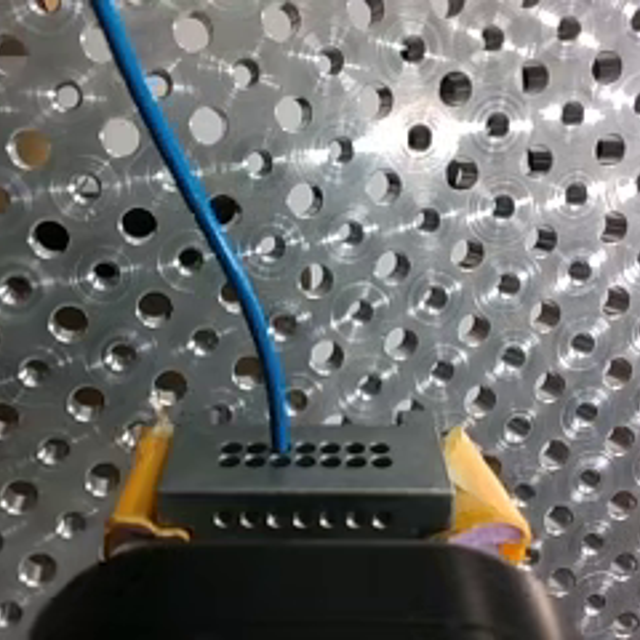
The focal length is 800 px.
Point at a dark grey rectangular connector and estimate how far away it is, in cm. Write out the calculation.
Location: (358, 486)
Edge pixels: (161, 481), (449, 481)
Apparent size = 449 - 161 = 288 px
Physical size ~ 4.3 cm
Depth = focal length * physical size / apparent size = 800 * 4.3 / 288 = 11.9 cm
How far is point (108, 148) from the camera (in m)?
0.18
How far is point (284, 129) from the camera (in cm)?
18.9
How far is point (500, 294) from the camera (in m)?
0.21
